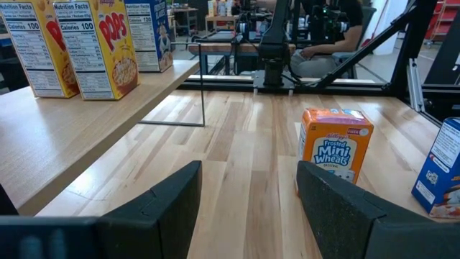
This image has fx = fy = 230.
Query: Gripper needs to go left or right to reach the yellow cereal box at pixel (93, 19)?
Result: left
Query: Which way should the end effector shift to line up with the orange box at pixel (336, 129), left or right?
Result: right
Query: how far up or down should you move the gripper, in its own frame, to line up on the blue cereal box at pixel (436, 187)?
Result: down 4.2 inches
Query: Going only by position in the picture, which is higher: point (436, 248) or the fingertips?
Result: the fingertips
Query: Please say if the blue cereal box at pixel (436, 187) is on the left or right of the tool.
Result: right
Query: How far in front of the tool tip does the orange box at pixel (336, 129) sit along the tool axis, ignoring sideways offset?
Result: 6.5 inches
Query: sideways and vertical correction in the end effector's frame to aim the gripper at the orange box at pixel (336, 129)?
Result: right 4.5 inches; down 1.5 inches
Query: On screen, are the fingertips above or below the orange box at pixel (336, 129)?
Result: below
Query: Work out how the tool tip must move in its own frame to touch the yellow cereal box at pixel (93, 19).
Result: left 5.8 inches; up 3.2 inches; forward 6.0 inches
